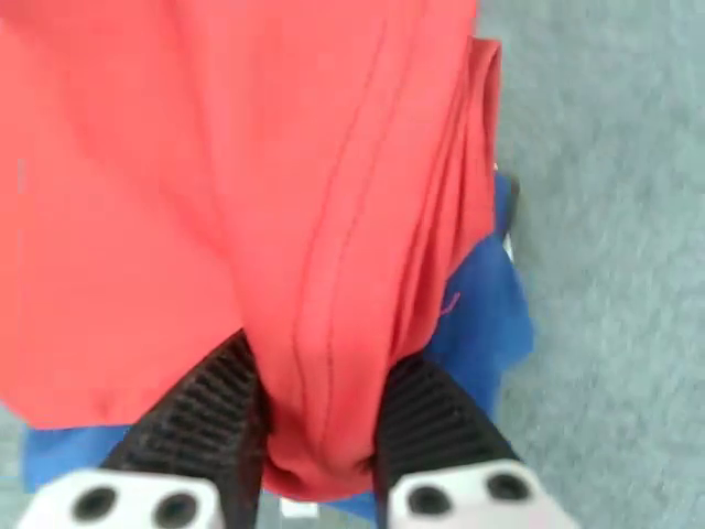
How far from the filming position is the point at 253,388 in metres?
0.10

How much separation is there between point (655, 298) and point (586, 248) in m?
0.05

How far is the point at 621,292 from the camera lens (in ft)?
0.87

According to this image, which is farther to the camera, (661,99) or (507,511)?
(661,99)

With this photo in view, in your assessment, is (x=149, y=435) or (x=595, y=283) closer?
(x=149, y=435)

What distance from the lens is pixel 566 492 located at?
0.27 meters

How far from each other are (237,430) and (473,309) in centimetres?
9.7

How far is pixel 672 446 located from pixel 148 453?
0.30 metres

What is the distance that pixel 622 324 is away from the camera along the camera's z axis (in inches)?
10.55

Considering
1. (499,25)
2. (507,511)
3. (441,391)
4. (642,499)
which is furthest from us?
(642,499)

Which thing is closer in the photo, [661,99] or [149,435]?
[149,435]

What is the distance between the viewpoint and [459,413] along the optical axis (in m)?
0.10

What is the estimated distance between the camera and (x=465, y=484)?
0.252ft

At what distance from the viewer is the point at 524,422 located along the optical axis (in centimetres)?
26.5

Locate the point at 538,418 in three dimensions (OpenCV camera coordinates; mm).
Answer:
(102, 85, 266)

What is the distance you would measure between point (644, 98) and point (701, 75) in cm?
3.5

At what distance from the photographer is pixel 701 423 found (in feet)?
0.93

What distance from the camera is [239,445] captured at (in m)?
0.09

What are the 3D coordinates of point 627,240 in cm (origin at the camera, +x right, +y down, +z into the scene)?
(14.7, -0.9, 26.3)

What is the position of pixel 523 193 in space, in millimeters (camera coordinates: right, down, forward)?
(89, -32, 252)

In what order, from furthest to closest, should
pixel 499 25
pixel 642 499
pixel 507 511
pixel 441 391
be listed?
pixel 642 499 → pixel 499 25 → pixel 441 391 → pixel 507 511

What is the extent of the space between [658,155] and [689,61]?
0.167 feet
